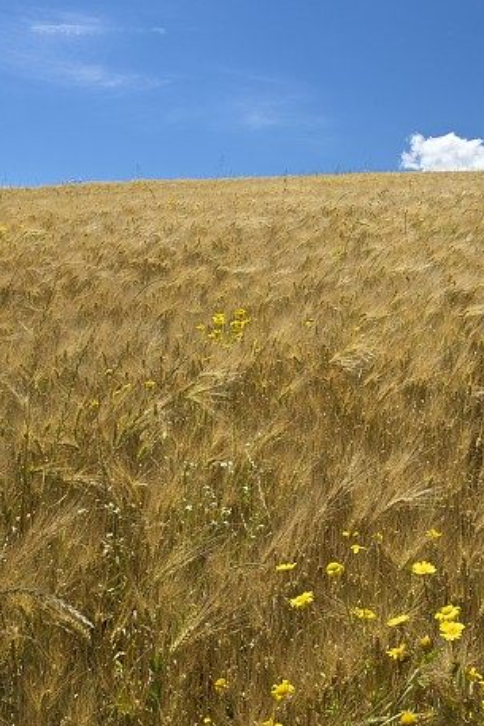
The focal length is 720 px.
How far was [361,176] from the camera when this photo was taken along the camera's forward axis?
98.1 feet

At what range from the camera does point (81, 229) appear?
1017cm

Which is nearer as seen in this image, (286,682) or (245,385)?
(286,682)

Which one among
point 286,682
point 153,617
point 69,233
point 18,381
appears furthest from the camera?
point 69,233

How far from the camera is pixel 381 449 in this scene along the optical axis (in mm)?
2777

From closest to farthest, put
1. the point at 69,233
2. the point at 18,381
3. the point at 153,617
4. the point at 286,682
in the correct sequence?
the point at 286,682
the point at 153,617
the point at 18,381
the point at 69,233

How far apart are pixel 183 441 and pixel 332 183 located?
23.2 meters

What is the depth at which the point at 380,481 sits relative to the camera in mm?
2311

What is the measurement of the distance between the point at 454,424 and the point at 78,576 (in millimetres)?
1614

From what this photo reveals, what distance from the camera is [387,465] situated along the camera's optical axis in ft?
7.99

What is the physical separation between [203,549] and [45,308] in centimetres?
364

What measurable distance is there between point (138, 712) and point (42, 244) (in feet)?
25.0

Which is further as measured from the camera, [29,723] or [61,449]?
[61,449]

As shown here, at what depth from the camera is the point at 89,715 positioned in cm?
149

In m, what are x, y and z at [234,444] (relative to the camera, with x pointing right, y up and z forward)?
(-0.03, -0.30, 2.72)

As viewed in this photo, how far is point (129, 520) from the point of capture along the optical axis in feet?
7.73

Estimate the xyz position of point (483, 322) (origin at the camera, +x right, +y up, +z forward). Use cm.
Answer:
(146, 25, 423)

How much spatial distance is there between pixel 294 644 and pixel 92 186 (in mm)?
30988

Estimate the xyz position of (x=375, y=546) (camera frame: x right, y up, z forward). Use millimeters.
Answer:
(378, -514, 2033)

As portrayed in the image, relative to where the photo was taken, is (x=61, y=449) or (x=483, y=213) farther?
(x=483, y=213)

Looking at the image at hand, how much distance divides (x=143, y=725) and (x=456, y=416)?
1.96m

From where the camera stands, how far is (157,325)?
467cm

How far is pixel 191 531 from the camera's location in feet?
7.49
